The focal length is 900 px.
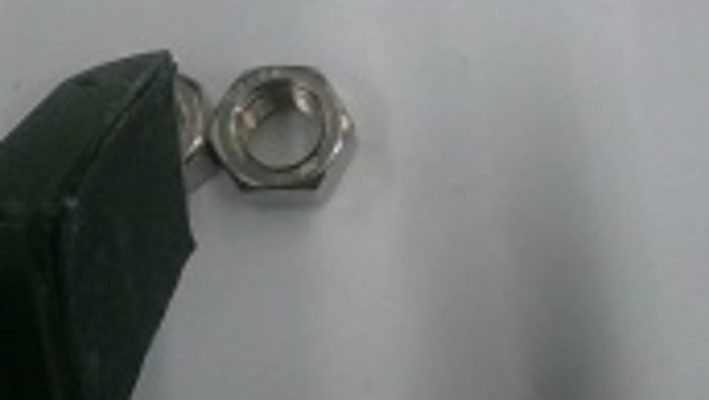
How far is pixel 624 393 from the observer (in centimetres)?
14.1

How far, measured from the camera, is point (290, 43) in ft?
0.52

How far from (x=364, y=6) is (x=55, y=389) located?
0.10 metres

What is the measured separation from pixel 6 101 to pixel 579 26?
10.0 cm

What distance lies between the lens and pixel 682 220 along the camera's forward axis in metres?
0.15

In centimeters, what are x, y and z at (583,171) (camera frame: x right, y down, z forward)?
(3.9, -0.5, 14.9)

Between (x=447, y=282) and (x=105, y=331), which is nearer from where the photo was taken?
(x=105, y=331)

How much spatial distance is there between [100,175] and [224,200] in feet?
0.23

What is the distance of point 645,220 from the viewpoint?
0.15 meters

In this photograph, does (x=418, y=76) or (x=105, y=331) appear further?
(x=418, y=76)

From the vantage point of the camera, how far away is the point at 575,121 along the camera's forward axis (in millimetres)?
151

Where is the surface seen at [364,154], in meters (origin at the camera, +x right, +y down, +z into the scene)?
(0.002, -0.008, 0.152)

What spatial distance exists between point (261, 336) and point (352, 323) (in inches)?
0.57

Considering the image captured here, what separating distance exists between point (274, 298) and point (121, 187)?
2.54 inches

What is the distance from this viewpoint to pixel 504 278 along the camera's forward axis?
0.15 m

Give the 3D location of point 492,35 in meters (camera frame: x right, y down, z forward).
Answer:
(0.025, -0.029, 0.156)

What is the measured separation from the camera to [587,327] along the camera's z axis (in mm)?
143

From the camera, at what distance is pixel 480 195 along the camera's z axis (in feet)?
0.49

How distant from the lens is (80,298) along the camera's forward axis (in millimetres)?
76
